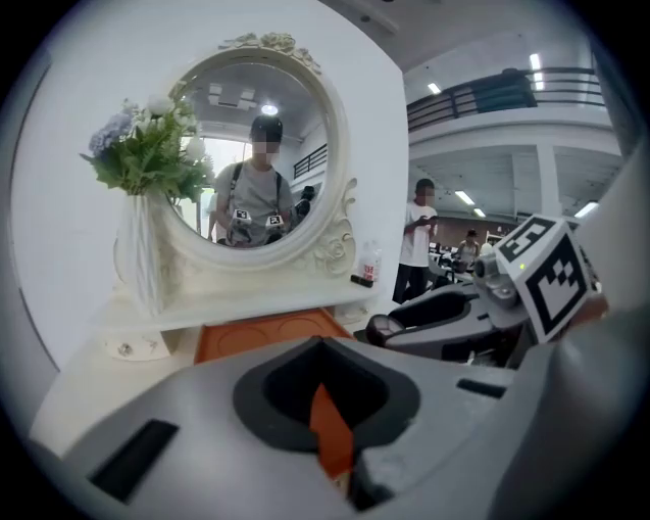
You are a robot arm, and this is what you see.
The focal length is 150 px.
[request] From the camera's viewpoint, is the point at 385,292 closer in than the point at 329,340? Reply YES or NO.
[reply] NO
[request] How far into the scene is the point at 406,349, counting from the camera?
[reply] 114 millimetres
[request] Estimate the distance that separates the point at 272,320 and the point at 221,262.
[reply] 175 millimetres
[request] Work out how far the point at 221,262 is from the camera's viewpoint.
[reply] 309 millimetres
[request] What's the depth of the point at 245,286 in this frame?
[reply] 359 millimetres
